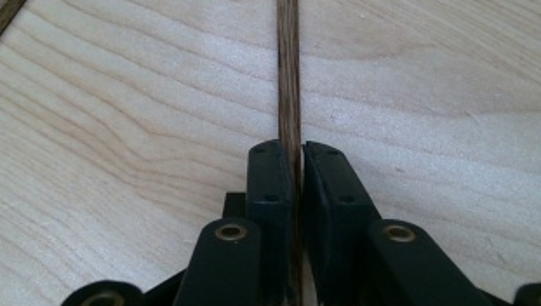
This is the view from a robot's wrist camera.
depth reading for the surface at (487, 72): 12.1 centimeters
range to the surface at (324, 294): 7.8 centimeters
the surface at (167, 82) depth: 12.4 centimeters
nearest pick (the surface at (336, 216), the surface at (54, 103)): the surface at (336, 216)
